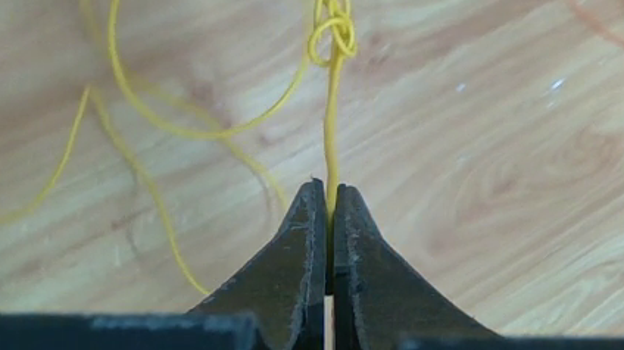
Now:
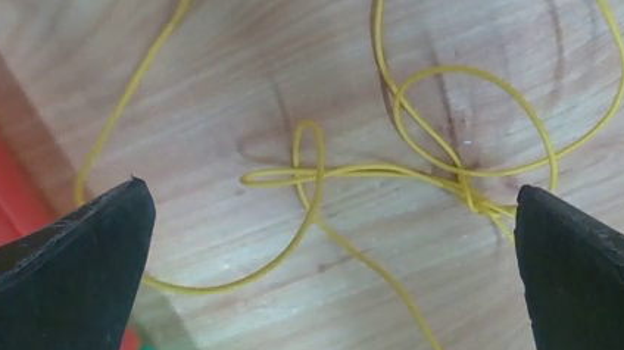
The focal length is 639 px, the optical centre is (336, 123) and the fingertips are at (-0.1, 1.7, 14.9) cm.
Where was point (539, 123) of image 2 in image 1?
[271, 87]
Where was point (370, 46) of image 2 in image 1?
[130, 31]
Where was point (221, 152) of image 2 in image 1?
[16, 121]
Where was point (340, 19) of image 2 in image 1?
[106, 11]
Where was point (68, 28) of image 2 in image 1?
out of view
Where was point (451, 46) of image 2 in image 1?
[191, 31]
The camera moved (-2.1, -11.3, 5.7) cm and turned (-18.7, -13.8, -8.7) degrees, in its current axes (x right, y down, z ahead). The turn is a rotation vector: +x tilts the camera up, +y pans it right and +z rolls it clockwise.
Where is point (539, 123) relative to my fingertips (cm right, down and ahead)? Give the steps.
Same point in image 1: (271, 87)
Lens distortion: small
With the camera's turn undone = (271, 87) rotated by (18.7, 13.8, 8.7) degrees = (451, -134)
Parallax in y = -134 - 123 = -257 px
Pixels from centre = -134 - 123 = -257 px
Depth = (focal length * move down - pixels from centre * move ahead) / parallax = (639 * (-11.3) - (-257) * 5.7) / (-257) = (-7220.7 - (-1464.9)) / (-257) = -5755.8 / (-257) = 22.4 cm
Right of the camera = (x - centre x) * depth / focal length = (539 - 336) * 22.4 / 639 = 7.1 cm
Down from the camera = (y - centre y) * depth / focal length = (123 - 123) * 22.4 / 639 = 0.0 cm
From the fingertips = (right, down, depth) - fingertips = (7.1, 0.0, 22.4) - (-0.1, 1.7, 14.9) = (7.2, -1.7, 7.5) cm
Between the fingers? no
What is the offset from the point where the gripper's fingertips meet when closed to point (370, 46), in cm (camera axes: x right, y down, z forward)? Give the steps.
Same point in image 1: (130, 31)
Lens distortion: small
With the camera's turn undone = (130, 31) rotated by (18.7, 13.8, 8.7) degrees = (311, -213)
Parallax in y = -213 - 46 = -259 px
Pixels from centre = -213 - 123 = -336 px
Depth = (focal length * move down - pixels from centre * move ahead) / parallax = (639 * (-11.3) - (-336) * 5.7) / (-259) = (-7220.7 - (-1915.2)) / (-259) = -5305.5 / (-259) = 20.5 cm
Right of the camera = (x - centre x) * depth / focal length = (370 - 336) * 20.5 / 639 = 1.1 cm
Down from the camera = (y - centre y) * depth / focal length = (46 - 123) * 20.5 / 639 = -2.5 cm
From the fingertips = (right, down, depth) - fingertips = (1.1, -2.5, 20.5) - (-0.1, 1.7, 14.9) = (1.2, -4.2, 5.6) cm
Between the fingers? no
